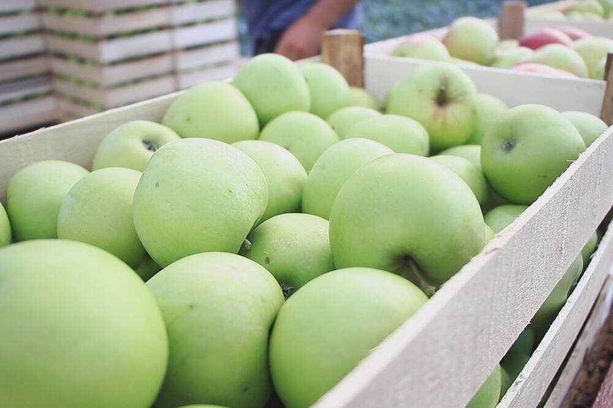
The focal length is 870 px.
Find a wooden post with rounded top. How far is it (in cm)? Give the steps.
Position in the image: (345, 54)
Endpoints: (333, 30), (361, 87)
Size in the image = √((361 - 333)² + (87 - 30)²) = 64 px
True size ≈ 6.5 cm
Distance = focal length × true size / size in the image = 870 × 6.5 / 64 = 88.4 cm
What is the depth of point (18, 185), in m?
0.633
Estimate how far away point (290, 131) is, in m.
0.717
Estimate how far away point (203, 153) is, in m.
0.572
